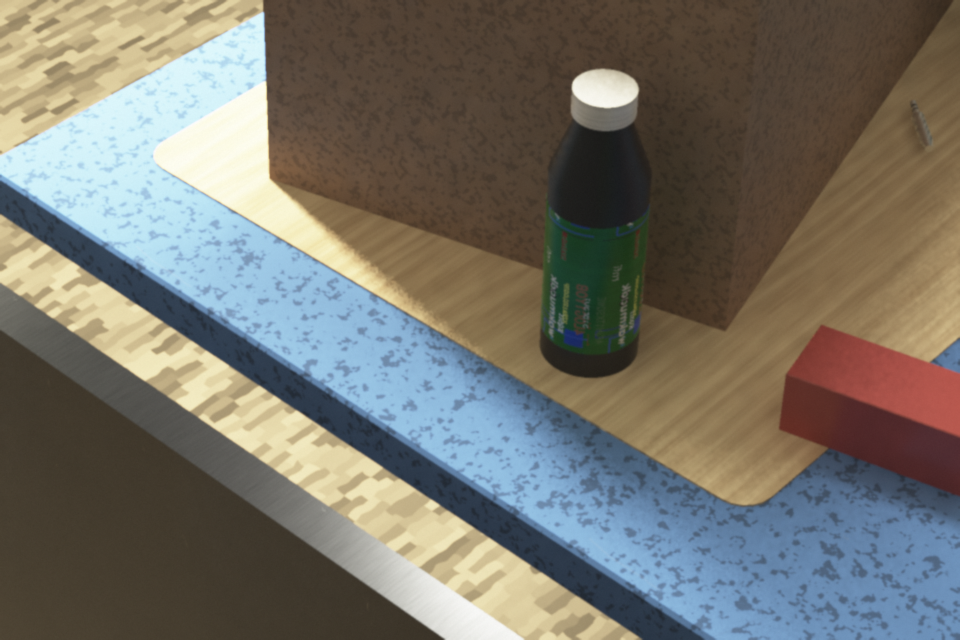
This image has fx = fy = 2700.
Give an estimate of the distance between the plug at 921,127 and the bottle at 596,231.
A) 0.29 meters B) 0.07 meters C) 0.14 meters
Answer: A)
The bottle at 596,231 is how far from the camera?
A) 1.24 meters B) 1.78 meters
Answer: A)
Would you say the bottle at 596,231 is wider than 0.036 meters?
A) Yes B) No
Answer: A)
